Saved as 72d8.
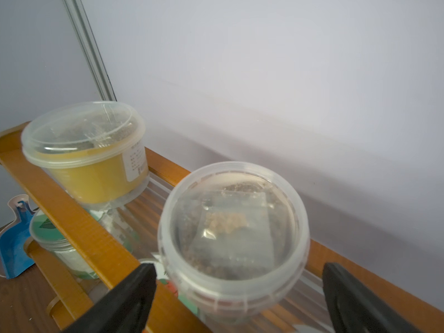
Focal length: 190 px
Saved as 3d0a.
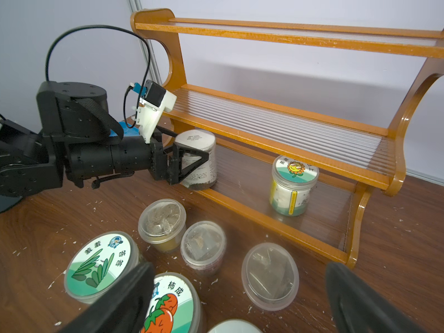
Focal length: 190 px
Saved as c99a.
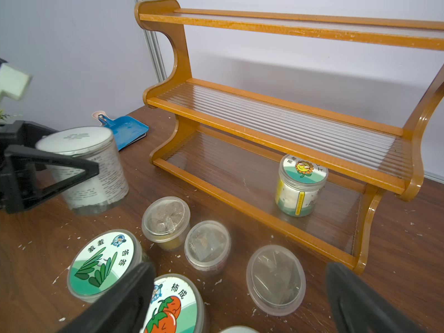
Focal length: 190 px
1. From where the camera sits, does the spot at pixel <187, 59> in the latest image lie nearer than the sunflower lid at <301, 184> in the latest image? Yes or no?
no
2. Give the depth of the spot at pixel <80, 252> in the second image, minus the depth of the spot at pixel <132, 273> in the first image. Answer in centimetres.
18.7 cm
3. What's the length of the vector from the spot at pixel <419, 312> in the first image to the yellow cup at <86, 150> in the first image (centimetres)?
approximately 23.3 cm
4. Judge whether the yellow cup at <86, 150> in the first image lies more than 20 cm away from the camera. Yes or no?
no
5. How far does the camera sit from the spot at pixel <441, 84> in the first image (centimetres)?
approximately 17.3 cm
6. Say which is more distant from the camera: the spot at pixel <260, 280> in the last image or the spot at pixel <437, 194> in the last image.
the spot at pixel <437, 194> in the last image
